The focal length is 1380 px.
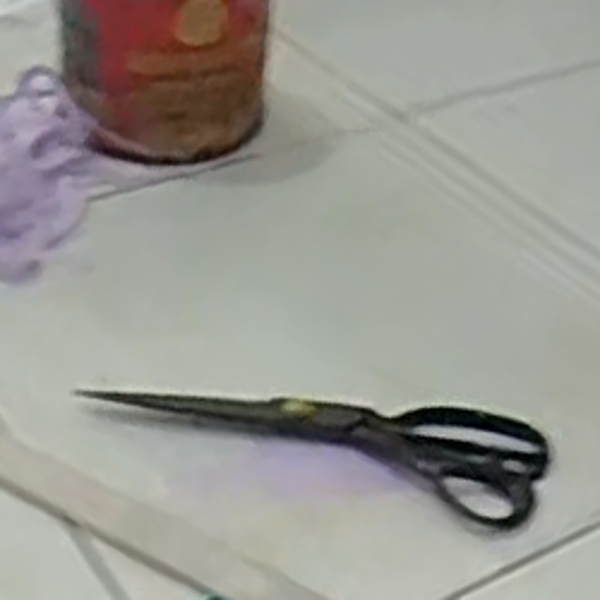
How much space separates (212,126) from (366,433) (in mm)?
307

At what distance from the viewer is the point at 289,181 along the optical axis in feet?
3.181

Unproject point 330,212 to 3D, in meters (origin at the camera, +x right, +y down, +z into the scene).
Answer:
(0.021, -0.060, 0.940)

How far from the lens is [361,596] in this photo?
66.3 centimetres

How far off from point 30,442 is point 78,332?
0.095 m

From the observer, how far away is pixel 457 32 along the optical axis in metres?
1.316

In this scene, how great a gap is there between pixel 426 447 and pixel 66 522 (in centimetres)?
18.4

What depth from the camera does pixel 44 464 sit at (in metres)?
0.700

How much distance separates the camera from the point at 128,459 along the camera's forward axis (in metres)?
0.698

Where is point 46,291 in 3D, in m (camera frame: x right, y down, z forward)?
(-0.149, -0.005, 0.817)

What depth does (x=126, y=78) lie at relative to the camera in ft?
2.965

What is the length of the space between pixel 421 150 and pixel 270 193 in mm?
115

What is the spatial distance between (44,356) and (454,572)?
25.2 cm

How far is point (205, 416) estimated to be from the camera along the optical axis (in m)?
0.718

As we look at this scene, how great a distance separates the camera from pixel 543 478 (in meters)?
0.726

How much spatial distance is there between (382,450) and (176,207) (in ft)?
0.897

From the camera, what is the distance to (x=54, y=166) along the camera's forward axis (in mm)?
905

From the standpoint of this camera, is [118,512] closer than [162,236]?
Yes

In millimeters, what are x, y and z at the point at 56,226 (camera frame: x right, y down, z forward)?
(-151, -46, 861)

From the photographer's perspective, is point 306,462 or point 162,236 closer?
point 306,462
